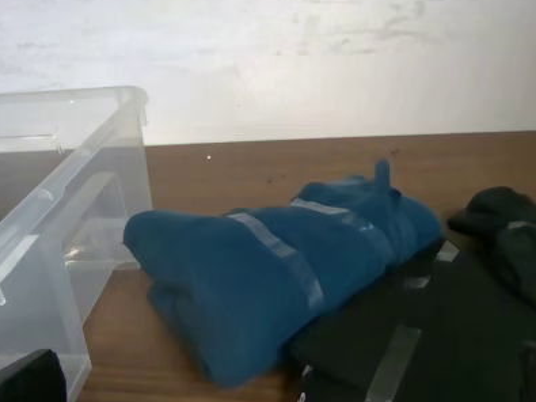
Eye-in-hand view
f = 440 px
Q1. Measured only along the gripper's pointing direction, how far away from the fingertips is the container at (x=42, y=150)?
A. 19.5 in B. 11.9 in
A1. B. 11.9 in

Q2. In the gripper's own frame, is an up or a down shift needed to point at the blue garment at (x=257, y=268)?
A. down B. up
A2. A. down

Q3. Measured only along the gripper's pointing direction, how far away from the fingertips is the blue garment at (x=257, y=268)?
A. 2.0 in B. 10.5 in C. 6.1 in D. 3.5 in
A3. C. 6.1 in

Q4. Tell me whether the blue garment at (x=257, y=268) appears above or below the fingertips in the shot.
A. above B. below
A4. A. above

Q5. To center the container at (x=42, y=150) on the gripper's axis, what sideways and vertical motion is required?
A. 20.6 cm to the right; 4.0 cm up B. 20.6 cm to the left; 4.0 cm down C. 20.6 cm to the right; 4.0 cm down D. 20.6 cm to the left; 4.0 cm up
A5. B. 20.6 cm to the left; 4.0 cm down

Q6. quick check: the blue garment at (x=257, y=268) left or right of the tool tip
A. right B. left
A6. B. left

